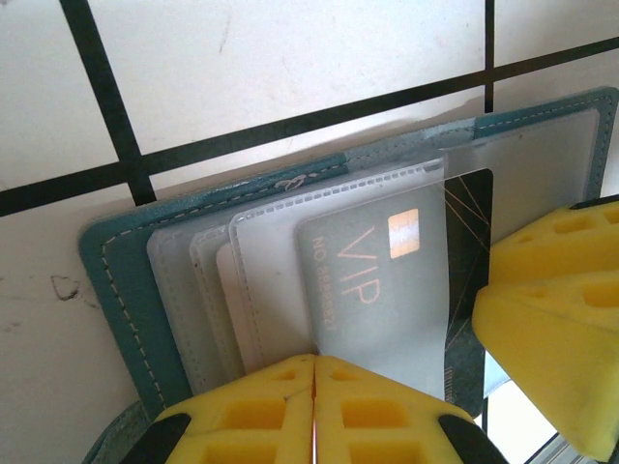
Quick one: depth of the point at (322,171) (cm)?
The depth is 8.6 cm.
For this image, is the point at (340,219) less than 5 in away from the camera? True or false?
True.
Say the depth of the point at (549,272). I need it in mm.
I'd say 107 mm.
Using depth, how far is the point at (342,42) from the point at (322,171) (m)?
It's about 0.029 m.
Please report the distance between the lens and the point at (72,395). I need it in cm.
It's roughly 7.6 cm from the lens.
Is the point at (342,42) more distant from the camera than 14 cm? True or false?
False.
